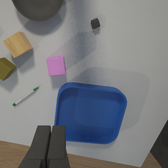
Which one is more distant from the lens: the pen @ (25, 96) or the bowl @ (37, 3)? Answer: pen
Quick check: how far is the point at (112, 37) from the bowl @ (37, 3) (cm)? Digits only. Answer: 20.3
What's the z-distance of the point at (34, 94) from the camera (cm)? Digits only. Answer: 40.3
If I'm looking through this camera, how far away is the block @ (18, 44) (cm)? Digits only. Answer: 31.8
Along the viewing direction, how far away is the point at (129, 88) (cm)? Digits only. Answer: 43.3
